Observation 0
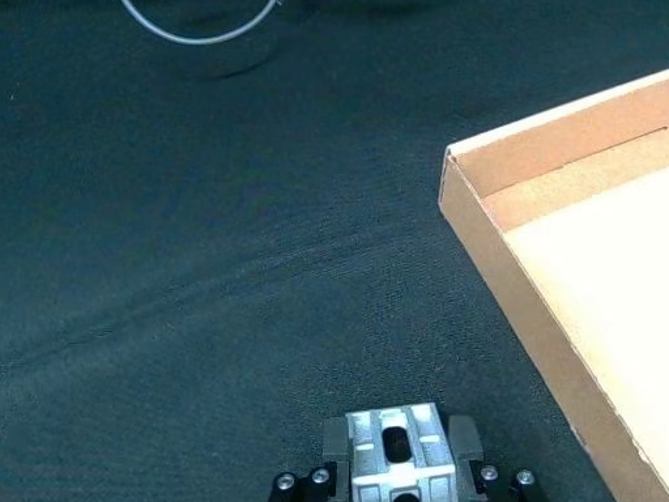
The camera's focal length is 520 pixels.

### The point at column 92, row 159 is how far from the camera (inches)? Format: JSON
{"answer_in": 10.7}

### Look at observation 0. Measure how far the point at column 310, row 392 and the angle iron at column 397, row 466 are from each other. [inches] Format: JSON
{"answer_in": 2.2}

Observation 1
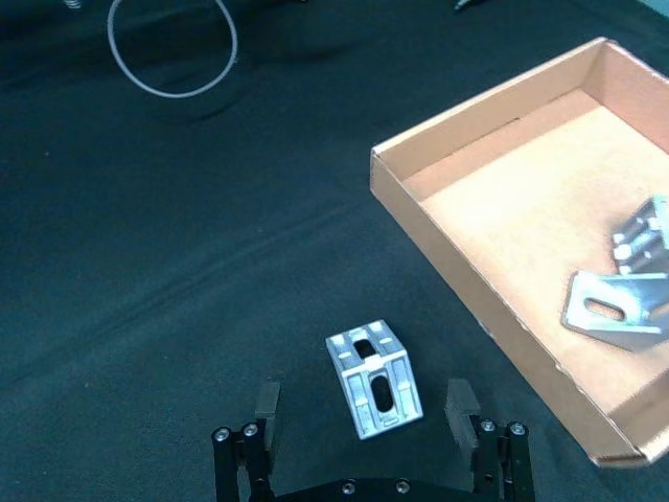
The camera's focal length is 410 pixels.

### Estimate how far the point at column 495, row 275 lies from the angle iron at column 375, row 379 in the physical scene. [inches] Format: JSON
{"answer_in": 3.9}

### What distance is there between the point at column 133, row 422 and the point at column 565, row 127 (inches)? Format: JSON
{"answer_in": 13.4}

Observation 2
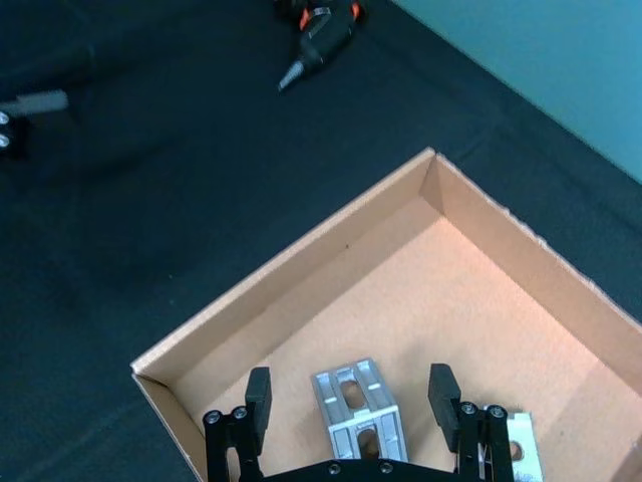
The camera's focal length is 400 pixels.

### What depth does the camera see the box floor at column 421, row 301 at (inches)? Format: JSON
{"answer_in": 9.2}

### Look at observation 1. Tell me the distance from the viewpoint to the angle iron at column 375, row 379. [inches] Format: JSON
{"answer_in": 8.0}

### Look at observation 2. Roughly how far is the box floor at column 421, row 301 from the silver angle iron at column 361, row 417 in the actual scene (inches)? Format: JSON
{"answer_in": 3.1}

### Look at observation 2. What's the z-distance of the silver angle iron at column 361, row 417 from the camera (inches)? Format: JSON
{"answer_in": 7.2}

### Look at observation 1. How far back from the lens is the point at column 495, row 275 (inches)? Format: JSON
{"answer_in": 9.7}

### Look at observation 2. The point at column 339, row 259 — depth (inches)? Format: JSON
{"answer_in": 9.6}

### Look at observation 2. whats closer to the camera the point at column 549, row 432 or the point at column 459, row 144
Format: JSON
{"answer": "point at column 549, row 432"}

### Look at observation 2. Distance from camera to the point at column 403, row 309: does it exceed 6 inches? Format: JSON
{"answer": true}

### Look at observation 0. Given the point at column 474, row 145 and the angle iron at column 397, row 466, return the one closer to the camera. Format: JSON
{"answer": "angle iron at column 397, row 466"}

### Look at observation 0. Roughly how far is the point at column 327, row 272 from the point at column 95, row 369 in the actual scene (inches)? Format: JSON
{"answer_in": 4.1}

